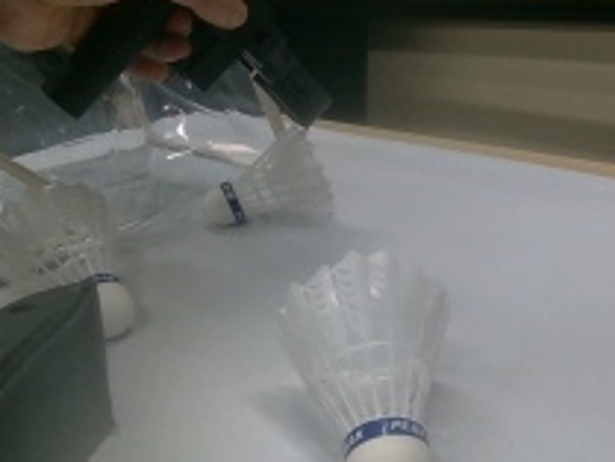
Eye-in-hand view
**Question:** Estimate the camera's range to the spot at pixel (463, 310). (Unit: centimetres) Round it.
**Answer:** 29

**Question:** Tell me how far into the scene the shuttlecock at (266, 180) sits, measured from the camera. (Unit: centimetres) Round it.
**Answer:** 41

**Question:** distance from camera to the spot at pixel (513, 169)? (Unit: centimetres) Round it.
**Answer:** 48

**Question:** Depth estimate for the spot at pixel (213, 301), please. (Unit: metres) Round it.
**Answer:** 0.32

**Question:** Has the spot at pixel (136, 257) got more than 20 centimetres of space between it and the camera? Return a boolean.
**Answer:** True

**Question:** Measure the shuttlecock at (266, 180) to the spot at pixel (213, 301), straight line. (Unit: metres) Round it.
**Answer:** 0.12

